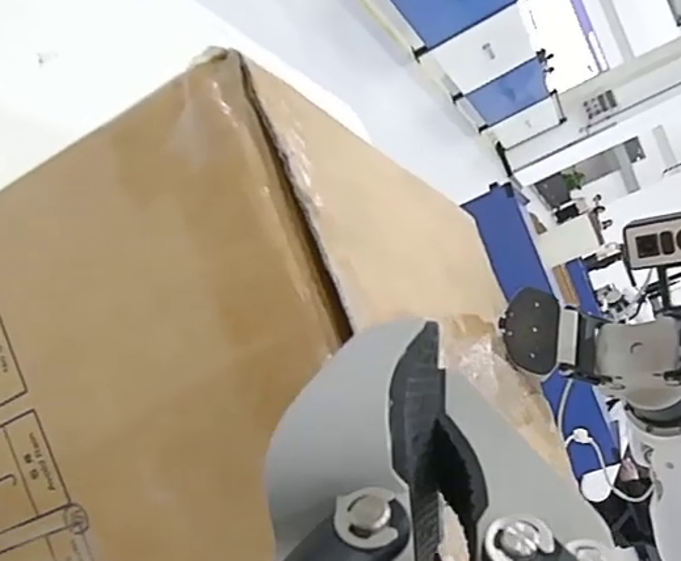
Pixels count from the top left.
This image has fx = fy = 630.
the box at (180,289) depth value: 19.1 cm.
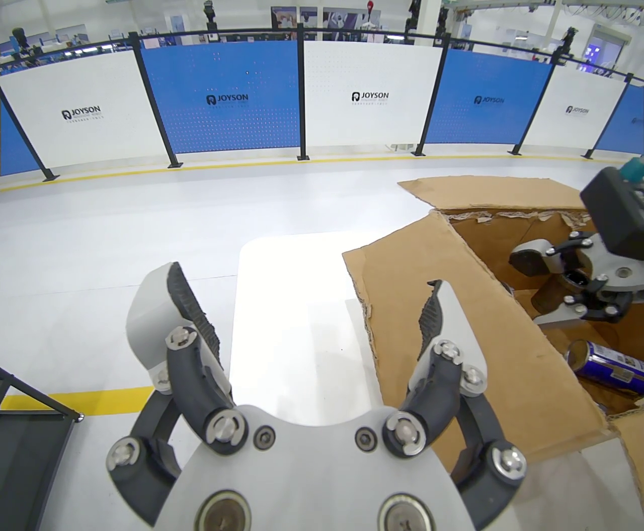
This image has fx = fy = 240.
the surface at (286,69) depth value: 221.1 cm.
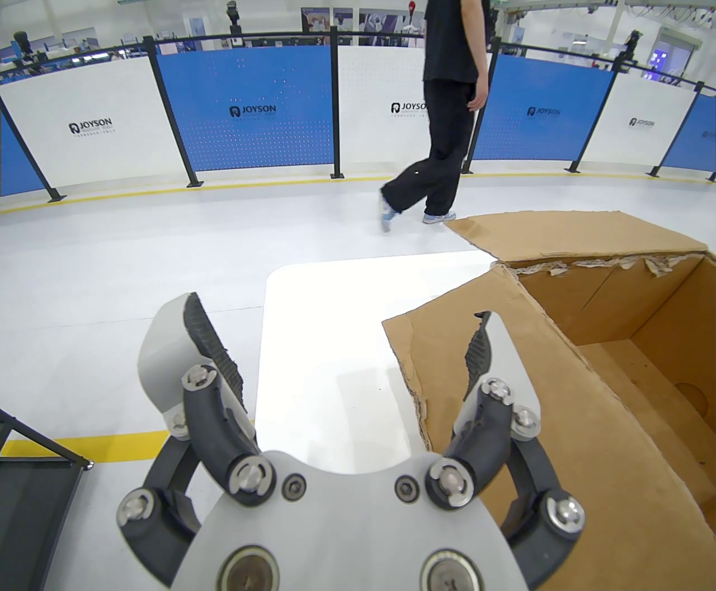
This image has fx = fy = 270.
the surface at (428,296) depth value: 45.4 cm.
